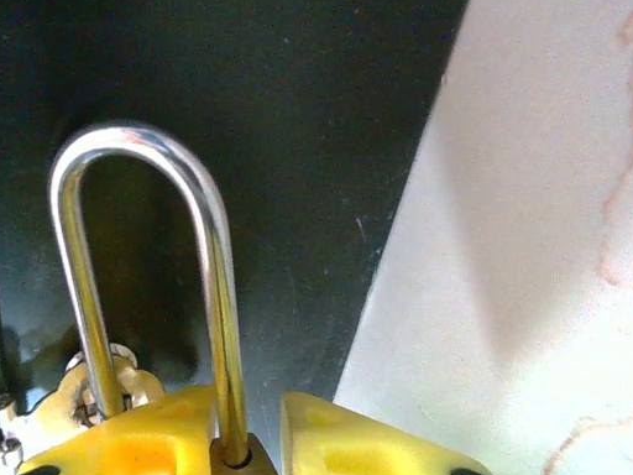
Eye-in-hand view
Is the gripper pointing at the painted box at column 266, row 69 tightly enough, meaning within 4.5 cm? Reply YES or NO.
NO.

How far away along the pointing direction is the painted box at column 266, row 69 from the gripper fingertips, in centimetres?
1.1 cm.

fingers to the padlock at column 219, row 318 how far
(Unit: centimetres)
2.8 cm.

